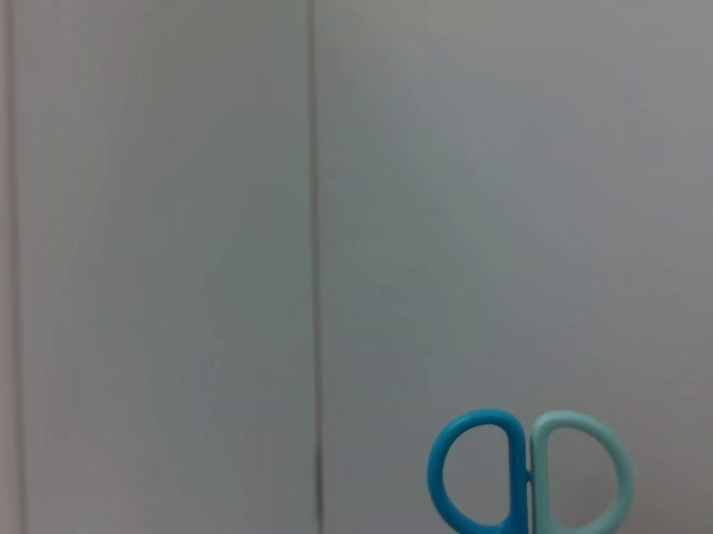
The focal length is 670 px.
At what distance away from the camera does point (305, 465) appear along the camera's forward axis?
461 mm

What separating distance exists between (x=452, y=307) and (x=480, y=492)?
0.107 meters

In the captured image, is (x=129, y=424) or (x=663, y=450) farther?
(x=129, y=424)

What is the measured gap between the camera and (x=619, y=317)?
34.1 cm

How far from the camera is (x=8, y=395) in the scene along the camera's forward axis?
0.678m

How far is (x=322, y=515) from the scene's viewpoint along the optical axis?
453mm

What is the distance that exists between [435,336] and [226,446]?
0.204m

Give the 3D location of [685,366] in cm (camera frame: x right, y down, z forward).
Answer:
(15.5, 4.7, 32.9)

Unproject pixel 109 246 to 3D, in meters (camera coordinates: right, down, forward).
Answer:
(-0.219, -0.020, 0.587)

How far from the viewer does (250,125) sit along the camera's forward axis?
482 millimetres

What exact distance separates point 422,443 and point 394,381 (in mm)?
40

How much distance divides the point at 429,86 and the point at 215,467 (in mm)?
323

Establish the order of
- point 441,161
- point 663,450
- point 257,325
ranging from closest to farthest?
point 663,450
point 441,161
point 257,325

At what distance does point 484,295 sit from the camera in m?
0.379

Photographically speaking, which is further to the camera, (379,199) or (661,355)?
(379,199)

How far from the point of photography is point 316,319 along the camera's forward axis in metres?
0.452

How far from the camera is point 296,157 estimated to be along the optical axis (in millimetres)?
456
